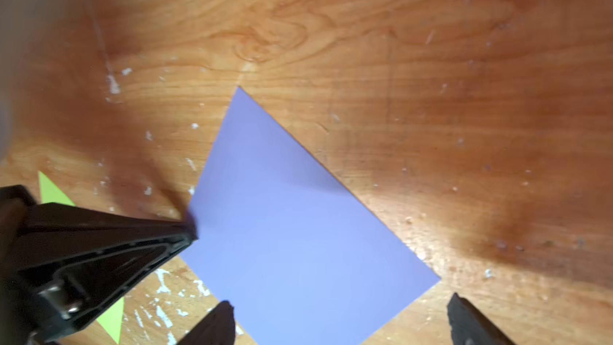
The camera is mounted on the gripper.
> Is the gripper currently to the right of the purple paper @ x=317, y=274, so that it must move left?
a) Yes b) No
a)
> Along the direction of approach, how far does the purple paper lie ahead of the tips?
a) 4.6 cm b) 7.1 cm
a)
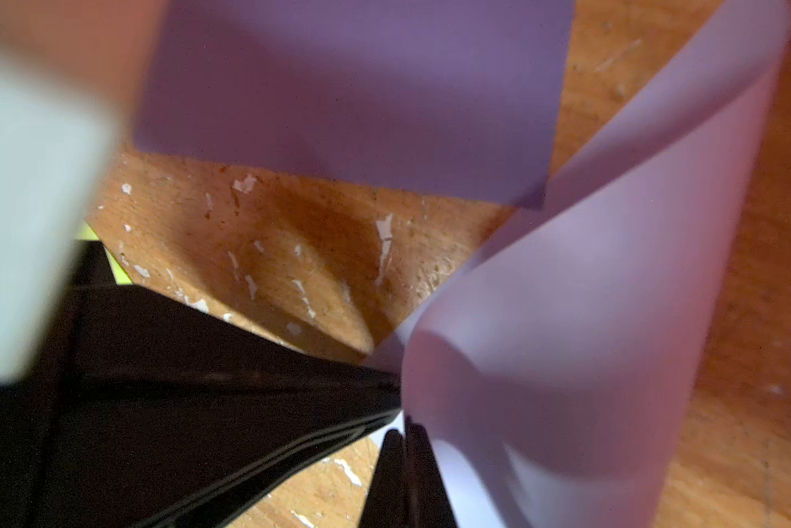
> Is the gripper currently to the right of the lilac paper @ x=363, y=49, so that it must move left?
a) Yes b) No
a)
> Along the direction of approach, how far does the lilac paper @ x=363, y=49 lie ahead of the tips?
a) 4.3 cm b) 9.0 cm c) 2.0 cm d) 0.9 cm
a)
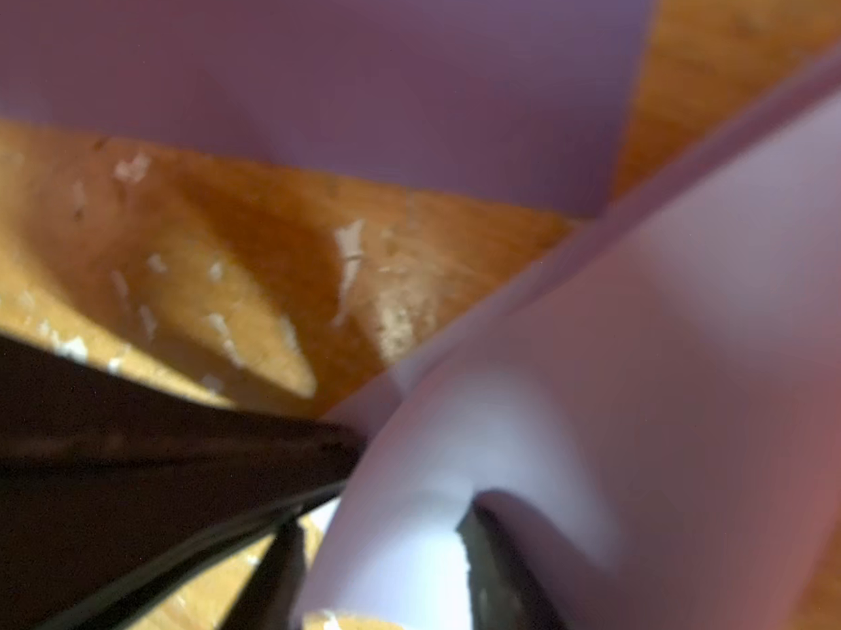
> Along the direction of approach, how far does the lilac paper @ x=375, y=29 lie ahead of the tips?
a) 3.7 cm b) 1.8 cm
b)
